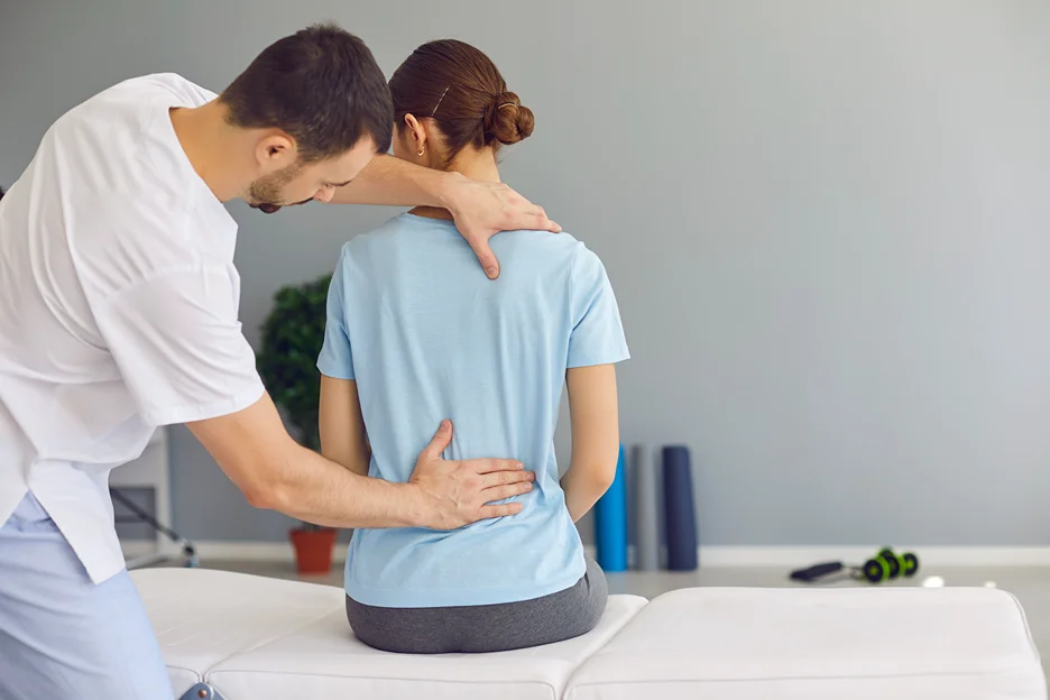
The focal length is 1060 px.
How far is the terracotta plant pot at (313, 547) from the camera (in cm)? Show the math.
Edges: (312, 525), (312, 575)
True size ≈ 20.1 cm
Size in the image = 575 - 525 = 50 px
Depth = focal length × true size / size in the image = 1060 × 20.1 / 50 = 426.1 cm
